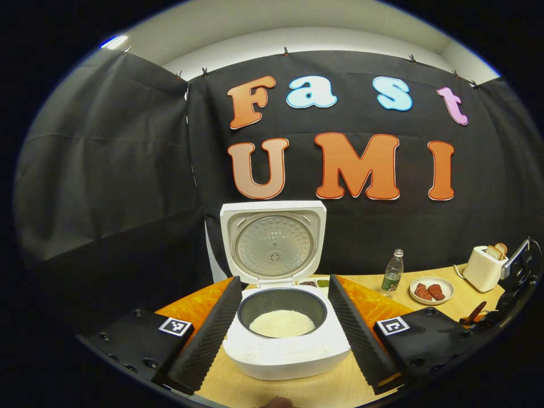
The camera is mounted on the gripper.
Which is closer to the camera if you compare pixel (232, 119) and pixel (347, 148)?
Pixel (347, 148)
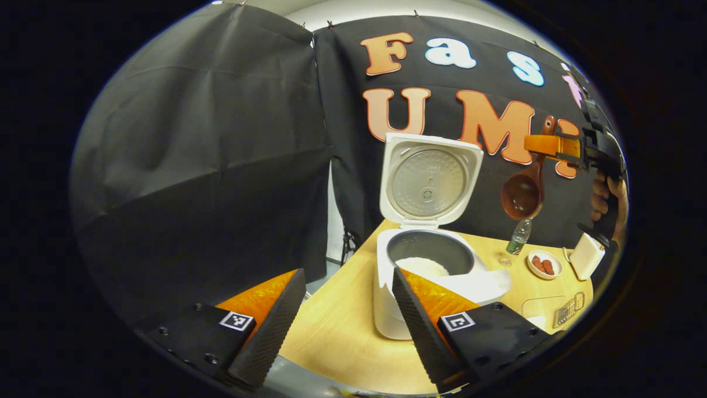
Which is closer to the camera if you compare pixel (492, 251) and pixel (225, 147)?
Pixel (225, 147)
